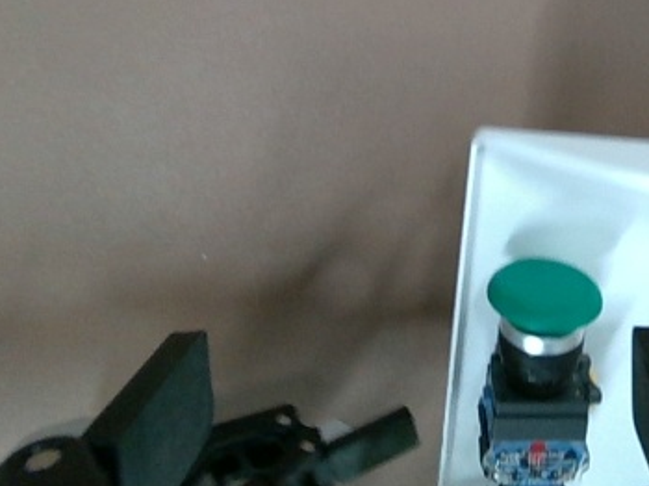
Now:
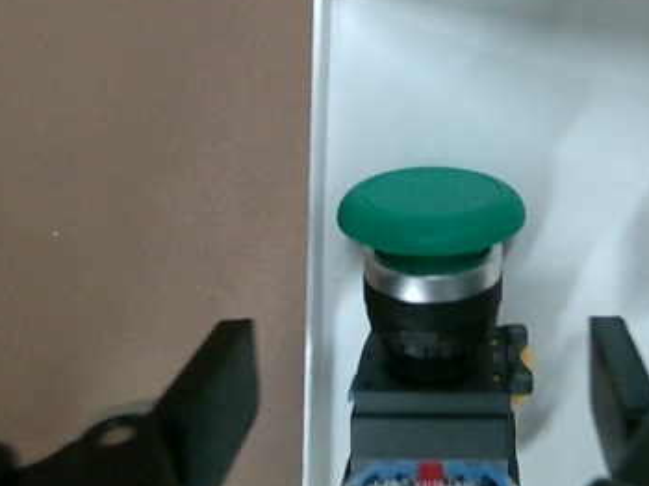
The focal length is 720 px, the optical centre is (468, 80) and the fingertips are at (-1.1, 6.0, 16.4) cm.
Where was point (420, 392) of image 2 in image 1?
[533, 402]
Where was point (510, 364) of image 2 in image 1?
[586, 383]
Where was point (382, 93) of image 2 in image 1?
[510, 215]
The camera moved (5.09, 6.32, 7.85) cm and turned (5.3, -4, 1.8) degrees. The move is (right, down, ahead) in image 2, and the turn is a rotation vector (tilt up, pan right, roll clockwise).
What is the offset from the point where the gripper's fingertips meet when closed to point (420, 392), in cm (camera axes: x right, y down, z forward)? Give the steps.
Same point in image 1: (533, 402)
Lens distortion: small
With the camera's turn undone = (533, 402) rotated by (-5.3, 4, -1.8) degrees = (600, 486)
Disparity in x = 600 − 420 = 180 px
Pixels from centre = 600 − 468 = 132 px
Depth = (focal length × move right − pixels from centre × move ahead) / disparity = (720 × 5.09 − 132 × 7.85) / 180 = (3664.8 − 1036.2) / 180 = 2628.6 / 180 = 14.6 cm
Right of the camera = (x − centre x) × depth / focal length = (420 − 468) × 14.6 / 720 = -1.0 cm
Down from the camera = (y − centre y) × depth / focal length = (392 − 80) × 14.6 / 720 = 6.3 cm
From the fingertips = (right, down, depth) − fingertips = (-1.0, 6.3, 14.6) − (-1.1, 6.0, 16.4) = (0.1, 0.3, -1.8) cm
Between the fingers? yes
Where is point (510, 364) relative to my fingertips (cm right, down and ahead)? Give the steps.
Same point in image 1: (586, 383)
Lens distortion: small
With the camera's turn undone = (586, 383) rotated by (-5.3, 4, -1.8) degrees = (656, 465)
Disparity in x = 656 − 510 = 146 px
Pixels from centre = 656 − 468 = 188 px
Depth = (focal length × move right − pixels from centre × move ahead) / disparity = (720 × 5.09 − 188 × 7.85) / 146 = (3664.8 − 1475.8) / 146 = 2189 / 146 = 15.0 cm
Right of the camera = (x − centre x) × depth / focal length = (510 − 468) × 15.0 / 720 = 0.9 cm
Down from the camera = (y − centre y) × depth / focal length = (364 − 80) × 15.0 / 720 = 5.9 cm
From the fingertips = (right, down, depth) − fingertips = (0.9, 5.9, 15.0) − (-1.1, 6.0, 16.4) = (2.0, -0.1, -1.4) cm
Between the fingers? yes
